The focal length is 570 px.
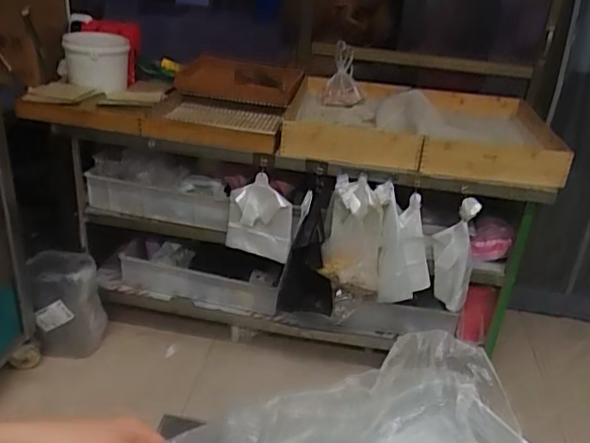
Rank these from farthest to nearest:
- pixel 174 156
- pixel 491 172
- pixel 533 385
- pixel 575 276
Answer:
pixel 575 276 → pixel 533 385 → pixel 174 156 → pixel 491 172

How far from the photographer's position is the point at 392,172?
1665 millimetres

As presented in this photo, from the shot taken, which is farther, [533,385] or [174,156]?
[533,385]

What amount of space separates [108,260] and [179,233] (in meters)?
0.451

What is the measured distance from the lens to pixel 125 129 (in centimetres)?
182.0

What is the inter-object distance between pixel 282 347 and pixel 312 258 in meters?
0.579

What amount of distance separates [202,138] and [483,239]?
953mm

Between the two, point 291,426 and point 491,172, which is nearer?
point 291,426

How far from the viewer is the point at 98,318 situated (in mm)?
2083

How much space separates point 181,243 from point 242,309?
0.335 metres

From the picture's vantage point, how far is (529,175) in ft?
5.338

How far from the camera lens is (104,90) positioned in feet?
7.376

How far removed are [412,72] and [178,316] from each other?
5.101 feet

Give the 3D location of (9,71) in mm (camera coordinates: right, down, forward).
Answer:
(-1170, -617, 2330)

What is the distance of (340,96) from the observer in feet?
6.893

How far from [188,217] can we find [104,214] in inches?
14.77

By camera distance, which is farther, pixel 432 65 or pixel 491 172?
pixel 432 65

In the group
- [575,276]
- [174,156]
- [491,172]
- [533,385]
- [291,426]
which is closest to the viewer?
[291,426]

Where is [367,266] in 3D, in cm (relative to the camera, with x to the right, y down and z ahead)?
(21.7, 13.5, 171.1)

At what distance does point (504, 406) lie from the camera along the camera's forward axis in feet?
1.947

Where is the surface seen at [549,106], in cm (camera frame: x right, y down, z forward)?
(90.4, -40.9, 201.4)

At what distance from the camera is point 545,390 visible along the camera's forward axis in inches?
81.52

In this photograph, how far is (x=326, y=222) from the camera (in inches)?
67.84
